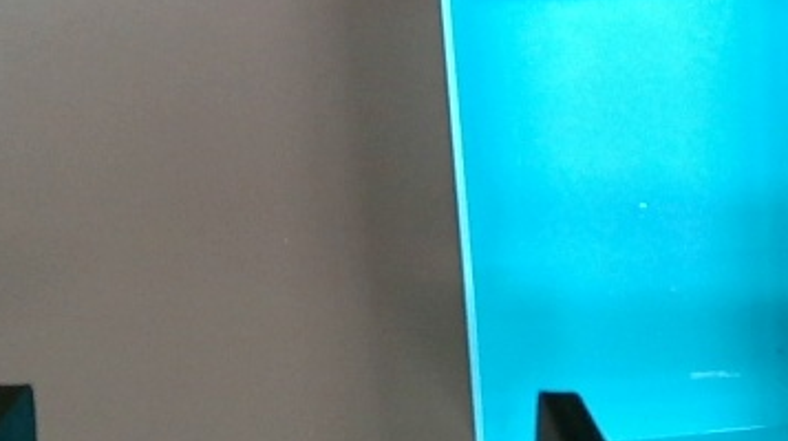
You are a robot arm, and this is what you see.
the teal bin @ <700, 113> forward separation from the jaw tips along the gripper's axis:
0.35 m.
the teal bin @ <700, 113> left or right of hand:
Right.
